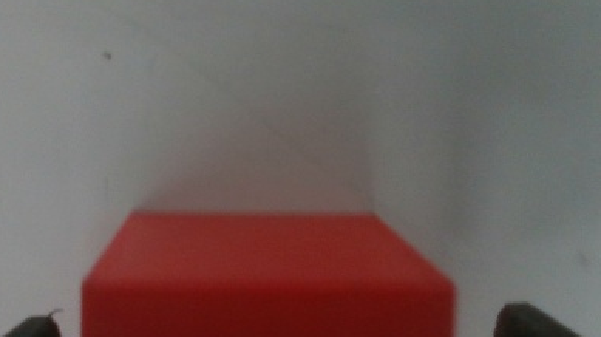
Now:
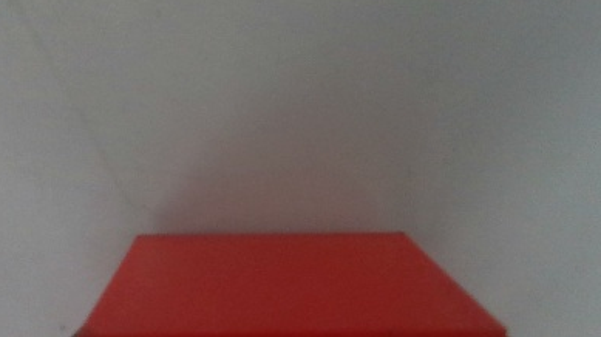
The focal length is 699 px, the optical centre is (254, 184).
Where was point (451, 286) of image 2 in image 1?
moved
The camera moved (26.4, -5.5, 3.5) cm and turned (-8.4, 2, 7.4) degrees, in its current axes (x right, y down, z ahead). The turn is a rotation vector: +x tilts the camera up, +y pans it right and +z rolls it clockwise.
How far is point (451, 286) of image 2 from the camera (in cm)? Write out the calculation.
Same point in image 1: it moved, so can't triangulate
Depth by eye ≈ 12.1 cm
